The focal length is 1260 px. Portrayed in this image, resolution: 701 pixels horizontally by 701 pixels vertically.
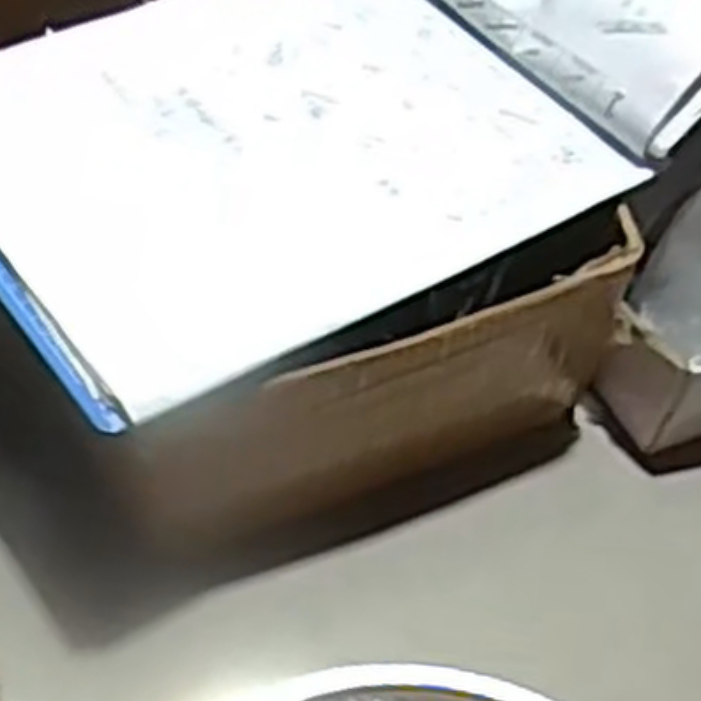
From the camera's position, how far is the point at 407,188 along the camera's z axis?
592 millimetres

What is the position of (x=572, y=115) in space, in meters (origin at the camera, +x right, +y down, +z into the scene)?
(0.102, -0.107, 0.631)

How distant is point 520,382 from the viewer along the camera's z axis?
2.018ft

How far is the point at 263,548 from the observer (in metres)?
0.604

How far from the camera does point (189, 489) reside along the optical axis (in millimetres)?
580

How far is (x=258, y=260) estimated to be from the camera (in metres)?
0.555

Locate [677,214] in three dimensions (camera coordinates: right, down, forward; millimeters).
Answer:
(166, -67, 689)

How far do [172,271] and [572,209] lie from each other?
0.591 ft

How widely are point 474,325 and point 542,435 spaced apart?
0.135 metres

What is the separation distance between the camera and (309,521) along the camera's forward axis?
23.78 inches

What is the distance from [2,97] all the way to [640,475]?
363 mm

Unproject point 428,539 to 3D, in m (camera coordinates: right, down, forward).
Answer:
(0.038, 0.092, 0.614)

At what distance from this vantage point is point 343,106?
2.045ft

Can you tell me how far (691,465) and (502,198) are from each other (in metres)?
0.185

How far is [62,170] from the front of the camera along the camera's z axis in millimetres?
581

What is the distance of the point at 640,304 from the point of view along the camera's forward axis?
27.14 inches
